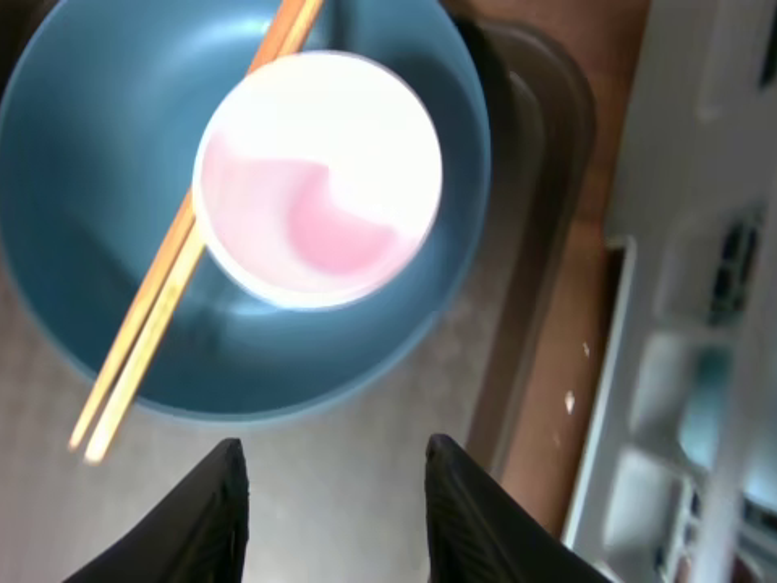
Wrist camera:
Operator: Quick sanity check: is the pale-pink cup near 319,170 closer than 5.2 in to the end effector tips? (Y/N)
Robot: Y
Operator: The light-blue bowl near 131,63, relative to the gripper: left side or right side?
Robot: left
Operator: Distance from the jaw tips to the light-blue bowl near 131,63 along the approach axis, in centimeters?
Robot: about 19.4 cm
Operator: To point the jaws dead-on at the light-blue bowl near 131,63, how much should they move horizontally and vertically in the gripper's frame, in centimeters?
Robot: left 9.1 cm, then up 6.5 cm
